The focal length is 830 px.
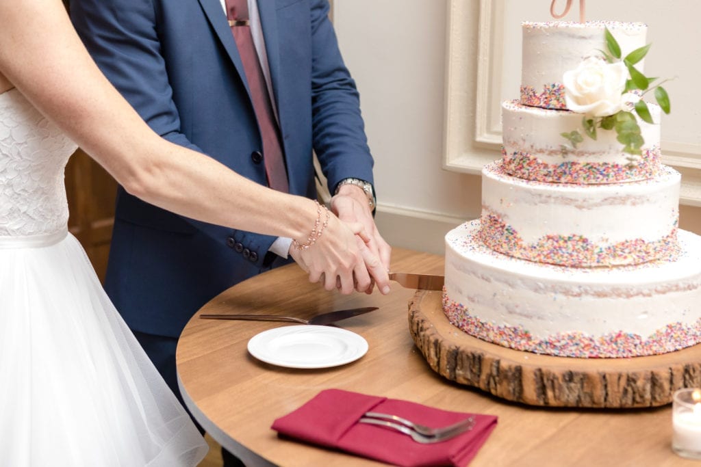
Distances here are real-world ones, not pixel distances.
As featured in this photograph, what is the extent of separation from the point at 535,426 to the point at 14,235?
106 centimetres

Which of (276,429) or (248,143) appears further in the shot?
(248,143)

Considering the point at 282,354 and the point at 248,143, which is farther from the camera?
the point at 248,143

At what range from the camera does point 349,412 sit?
1339mm

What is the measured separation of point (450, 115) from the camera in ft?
8.39

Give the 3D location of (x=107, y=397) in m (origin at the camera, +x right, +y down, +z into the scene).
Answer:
(-0.48, 0.32, 1.63)

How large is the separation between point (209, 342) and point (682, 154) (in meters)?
1.31

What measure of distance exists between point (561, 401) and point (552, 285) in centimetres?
20

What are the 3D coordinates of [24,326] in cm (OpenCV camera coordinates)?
(-63, 18, 159)

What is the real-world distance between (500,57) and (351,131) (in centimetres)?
51

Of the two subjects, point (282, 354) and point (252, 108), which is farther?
point (252, 108)

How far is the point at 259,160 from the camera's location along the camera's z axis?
2.12 m

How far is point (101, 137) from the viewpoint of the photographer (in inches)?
58.5

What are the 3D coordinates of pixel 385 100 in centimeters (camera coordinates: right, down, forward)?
(12, -45, 278)

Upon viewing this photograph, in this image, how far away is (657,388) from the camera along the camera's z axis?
1.37 metres

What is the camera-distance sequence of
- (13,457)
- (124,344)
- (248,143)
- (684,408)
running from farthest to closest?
(248,143) > (124,344) > (13,457) > (684,408)

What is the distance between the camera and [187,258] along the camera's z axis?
2.11 m

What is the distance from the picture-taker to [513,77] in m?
2.44

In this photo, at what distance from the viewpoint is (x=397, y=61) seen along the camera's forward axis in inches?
107

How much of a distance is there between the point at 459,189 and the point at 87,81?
1.47 m

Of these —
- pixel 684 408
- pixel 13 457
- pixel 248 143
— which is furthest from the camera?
pixel 248 143

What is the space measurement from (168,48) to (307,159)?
500 millimetres

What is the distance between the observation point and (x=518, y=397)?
141cm
